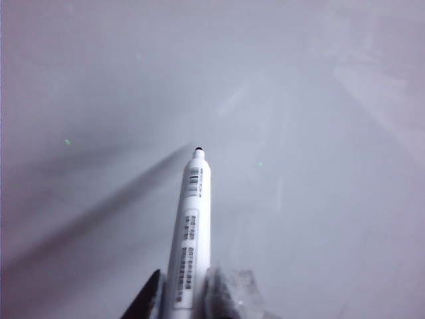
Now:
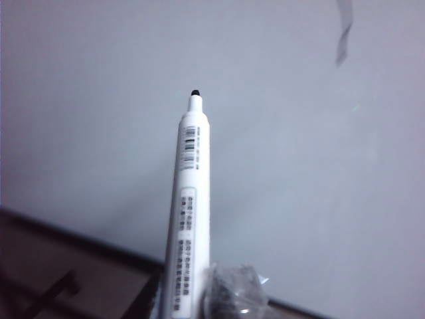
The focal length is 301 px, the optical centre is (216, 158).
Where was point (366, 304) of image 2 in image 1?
out of view
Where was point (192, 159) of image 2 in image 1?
moved
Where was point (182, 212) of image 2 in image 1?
moved
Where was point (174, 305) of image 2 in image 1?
on the gripper
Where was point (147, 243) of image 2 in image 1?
out of view
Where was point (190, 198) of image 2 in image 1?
moved
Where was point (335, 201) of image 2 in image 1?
out of view
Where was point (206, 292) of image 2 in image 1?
moved
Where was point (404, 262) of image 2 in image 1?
out of view
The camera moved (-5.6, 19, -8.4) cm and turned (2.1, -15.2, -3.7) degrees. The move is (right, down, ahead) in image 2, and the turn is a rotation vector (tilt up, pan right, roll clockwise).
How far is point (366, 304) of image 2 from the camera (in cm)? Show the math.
Same point in image 1: out of view, so can't triangulate
Depth by eye ≈ 45.2 cm
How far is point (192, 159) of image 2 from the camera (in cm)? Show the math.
Same point in image 1: it moved, so can't triangulate
Depth by eye ≈ 11.5 cm
